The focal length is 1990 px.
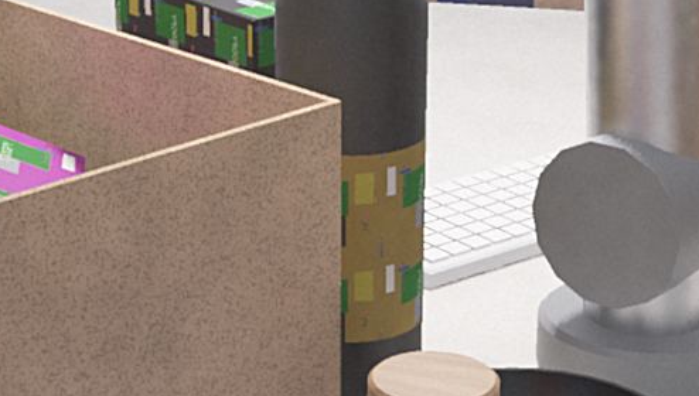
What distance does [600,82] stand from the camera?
1.15 meters

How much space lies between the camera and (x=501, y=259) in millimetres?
1368

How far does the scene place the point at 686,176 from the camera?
1137 mm

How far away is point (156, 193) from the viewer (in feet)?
3.04

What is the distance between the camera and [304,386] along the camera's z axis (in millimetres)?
1035

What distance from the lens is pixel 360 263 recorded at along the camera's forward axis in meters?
1.14

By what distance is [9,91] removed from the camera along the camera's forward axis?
120.5cm

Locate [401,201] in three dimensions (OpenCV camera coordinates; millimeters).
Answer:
(30, 2, 1139)

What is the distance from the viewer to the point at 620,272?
1153 mm

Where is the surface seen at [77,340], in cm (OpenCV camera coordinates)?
(-12.6, 6.6, 91.4)

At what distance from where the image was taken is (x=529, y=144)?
1617 millimetres

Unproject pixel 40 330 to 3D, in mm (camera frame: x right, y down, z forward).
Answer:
(-140, 60, 896)
